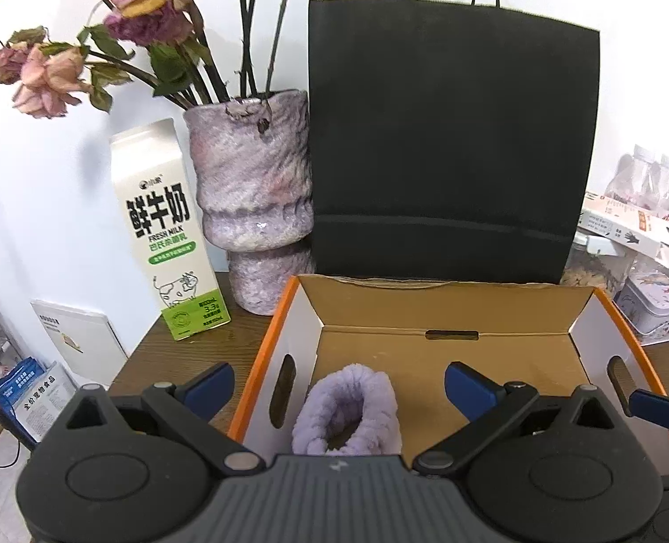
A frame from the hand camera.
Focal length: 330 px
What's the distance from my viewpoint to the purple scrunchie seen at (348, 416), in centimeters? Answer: It's 23.1 cm away.
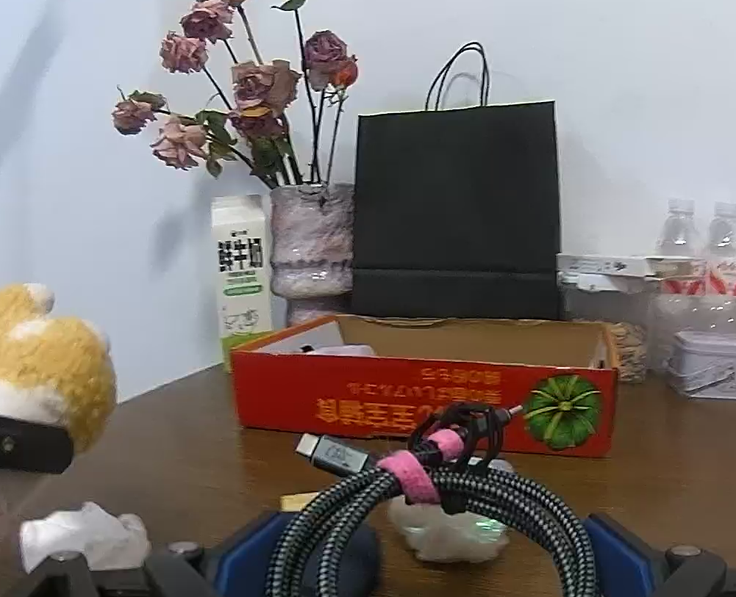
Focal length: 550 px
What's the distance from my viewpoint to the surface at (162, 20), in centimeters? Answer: It's 92.7 cm away.
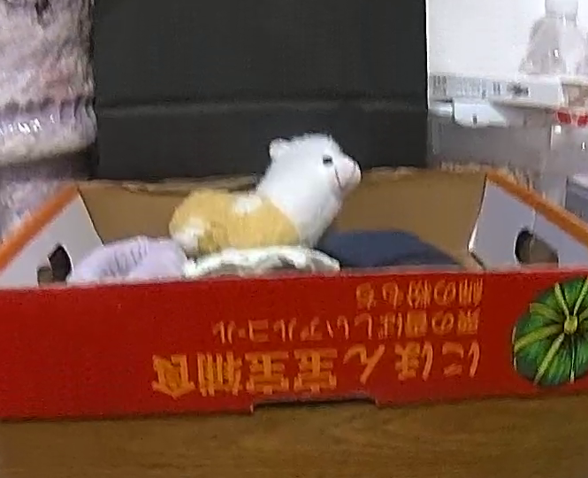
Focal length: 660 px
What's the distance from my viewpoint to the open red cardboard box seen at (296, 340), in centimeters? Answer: It's 29.5 cm away.
